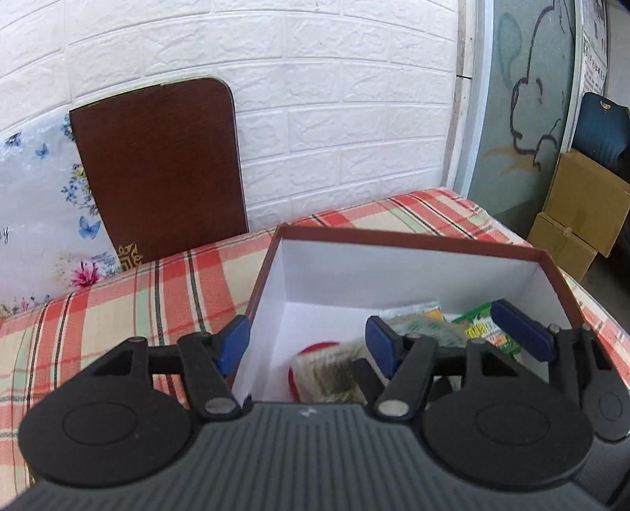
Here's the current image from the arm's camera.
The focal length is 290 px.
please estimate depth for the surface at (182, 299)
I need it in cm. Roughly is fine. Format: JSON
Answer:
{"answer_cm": 31}
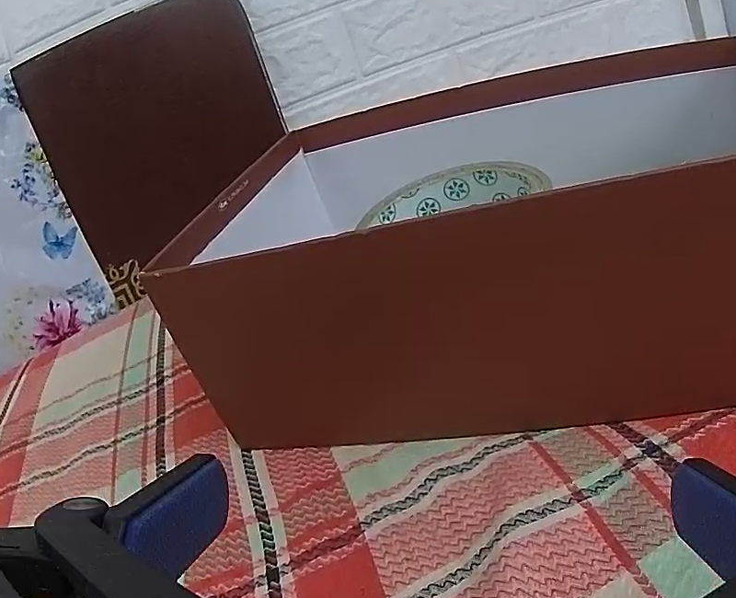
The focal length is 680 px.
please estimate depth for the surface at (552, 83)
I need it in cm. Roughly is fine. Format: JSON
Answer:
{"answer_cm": 35}
